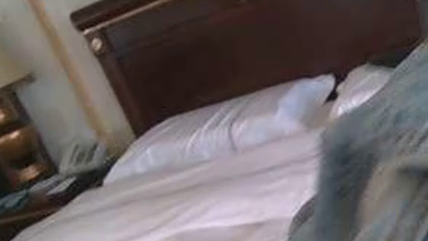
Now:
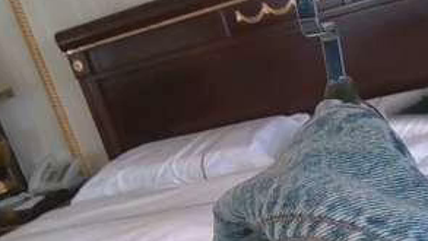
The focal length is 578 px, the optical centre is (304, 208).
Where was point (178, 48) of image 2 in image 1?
[195, 19]
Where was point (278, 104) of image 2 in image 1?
[299, 68]
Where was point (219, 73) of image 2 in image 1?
[238, 41]
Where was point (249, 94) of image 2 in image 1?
[269, 59]
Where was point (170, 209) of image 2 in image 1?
[207, 183]
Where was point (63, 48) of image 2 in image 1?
[80, 28]
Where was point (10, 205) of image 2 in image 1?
[44, 189]
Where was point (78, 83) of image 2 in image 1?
[97, 62]
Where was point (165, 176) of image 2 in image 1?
[194, 149]
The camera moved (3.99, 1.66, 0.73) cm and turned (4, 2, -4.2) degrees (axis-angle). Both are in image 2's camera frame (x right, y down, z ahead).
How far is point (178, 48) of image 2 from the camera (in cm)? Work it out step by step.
Match in image 1: (195, 19)
Lens distortion: small
With the camera's turn undone = (195, 19) rotated by (-4, -2, 4.2) degrees = (189, 54)
Shift in x = 189 - 178 = 11 px
Pixels from centre = 189 - 304 = -115 px
Depth = (focal length * move right - pixels from centre * move ahead) / shift = (578 * 3.99 - (-115) * 0.73) / 11 = (2306.22 - (-83.95)) / 11 = 2390.17 / 11 = 217.3 cm
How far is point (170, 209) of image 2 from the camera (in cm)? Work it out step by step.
Match in image 1: (207, 183)
Lens distortion: small
With the camera's turn undone = (207, 183) rotated by (-4, -2, 4.2) degrees = (187, 215)
Shift in x = 187 - 170 = 17 px
Pixels from centre = 187 - 304 = -117 px
Depth = (focal length * move right - pixels from centre * move ahead) / shift = (578 * 3.99 - (-117) * 0.73) / 17 = (2306.22 - (-85.41)) / 17 = 2391.63 / 17 = 140.7 cm
